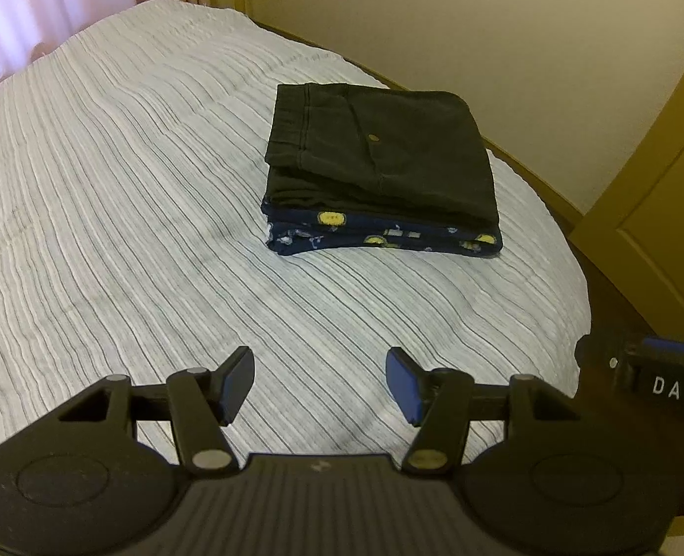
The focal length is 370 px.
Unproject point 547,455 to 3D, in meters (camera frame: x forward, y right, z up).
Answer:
(0.058, 0.040, -0.034)

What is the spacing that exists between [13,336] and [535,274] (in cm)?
77.3

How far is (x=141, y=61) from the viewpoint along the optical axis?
27.21 inches

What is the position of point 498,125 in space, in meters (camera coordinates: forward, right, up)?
(1.394, 0.672, 0.637)

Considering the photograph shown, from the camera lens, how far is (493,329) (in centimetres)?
44.1

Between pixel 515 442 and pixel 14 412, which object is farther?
pixel 14 412

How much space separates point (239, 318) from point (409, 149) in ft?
0.992

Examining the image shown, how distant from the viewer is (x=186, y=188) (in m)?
0.518

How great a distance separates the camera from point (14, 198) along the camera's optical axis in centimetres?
49.0

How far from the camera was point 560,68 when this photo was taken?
3.336 ft

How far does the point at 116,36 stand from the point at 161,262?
2.767 ft

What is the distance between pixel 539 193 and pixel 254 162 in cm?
135.2

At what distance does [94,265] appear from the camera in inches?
17.67

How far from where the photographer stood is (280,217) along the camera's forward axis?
1.397 ft

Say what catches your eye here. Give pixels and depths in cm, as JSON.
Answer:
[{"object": "cream wall", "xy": [475, 22], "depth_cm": 111.8}, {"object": "folded navy garment", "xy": [376, 238], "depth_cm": 45.4}, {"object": "bed", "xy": [104, 196], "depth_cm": 50.5}]

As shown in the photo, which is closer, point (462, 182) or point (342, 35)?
point (462, 182)

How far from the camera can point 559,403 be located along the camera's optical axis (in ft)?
0.261

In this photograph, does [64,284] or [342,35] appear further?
[342,35]
